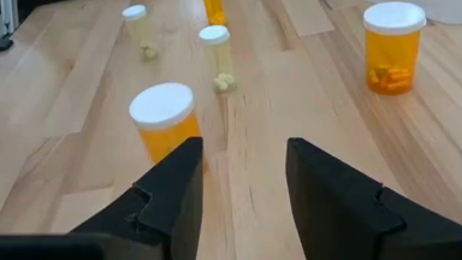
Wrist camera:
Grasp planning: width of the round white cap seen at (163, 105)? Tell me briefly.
43 millimeters or so.
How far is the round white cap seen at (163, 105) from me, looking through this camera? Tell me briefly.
Estimated at 265 millimeters.
